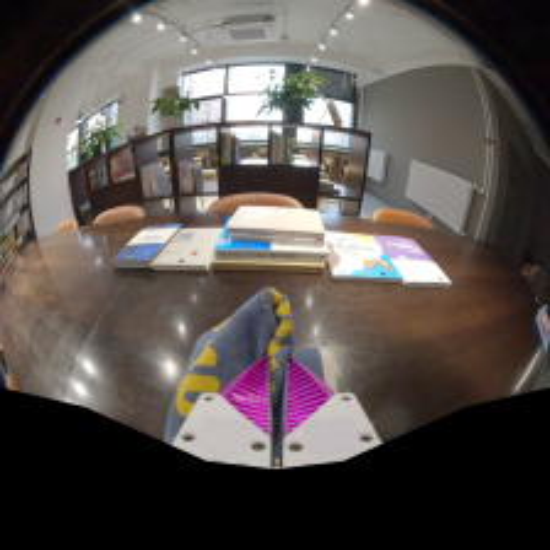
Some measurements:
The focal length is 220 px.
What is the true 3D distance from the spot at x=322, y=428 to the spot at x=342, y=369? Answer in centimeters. roughly 24.8 centimeters
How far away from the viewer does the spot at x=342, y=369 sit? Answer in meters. roughly 0.292 meters
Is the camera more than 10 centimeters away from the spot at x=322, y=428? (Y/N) N
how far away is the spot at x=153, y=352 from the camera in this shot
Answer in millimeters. roughly 295 millimeters
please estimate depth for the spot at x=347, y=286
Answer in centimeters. roughly 45.5 centimeters
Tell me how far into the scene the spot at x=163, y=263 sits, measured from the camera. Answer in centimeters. roughly 47.3 centimeters
